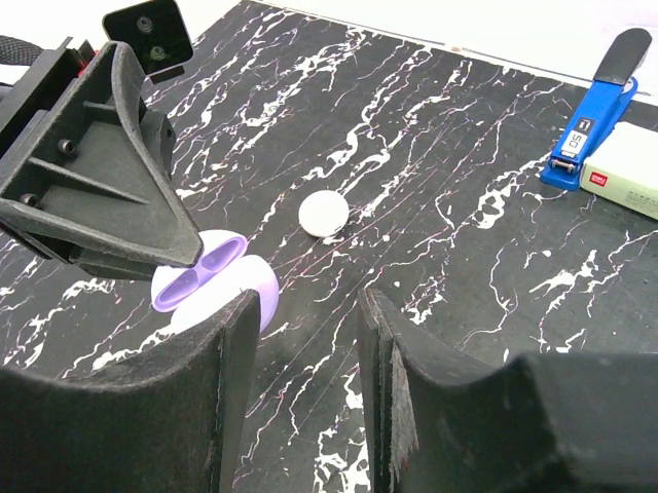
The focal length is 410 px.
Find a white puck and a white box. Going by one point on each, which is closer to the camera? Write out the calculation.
White puck: at (324, 211), depth ≈ 39.6 cm
White box: at (628, 168), depth ≈ 31.6 cm
Compare the depths: 31.6 < 39.6
Closer to the camera: white box
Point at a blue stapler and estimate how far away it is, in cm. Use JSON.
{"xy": [594, 115], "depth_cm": 33.9}
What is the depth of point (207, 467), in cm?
8.2
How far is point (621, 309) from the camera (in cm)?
29.7
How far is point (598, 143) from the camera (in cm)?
34.5
